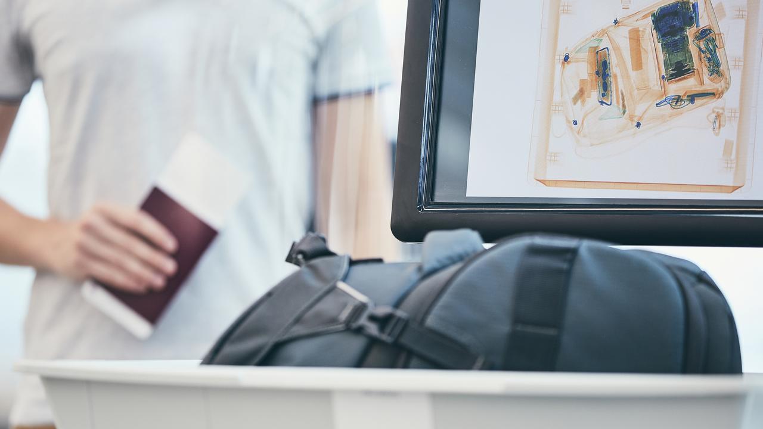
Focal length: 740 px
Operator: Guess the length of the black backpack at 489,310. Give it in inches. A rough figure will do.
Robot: ~18 in
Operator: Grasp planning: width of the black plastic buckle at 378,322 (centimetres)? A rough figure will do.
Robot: ~3 cm
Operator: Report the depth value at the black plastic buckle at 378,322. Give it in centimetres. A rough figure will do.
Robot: ~65 cm
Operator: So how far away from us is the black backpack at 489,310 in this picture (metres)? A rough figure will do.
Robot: ~0.64 m
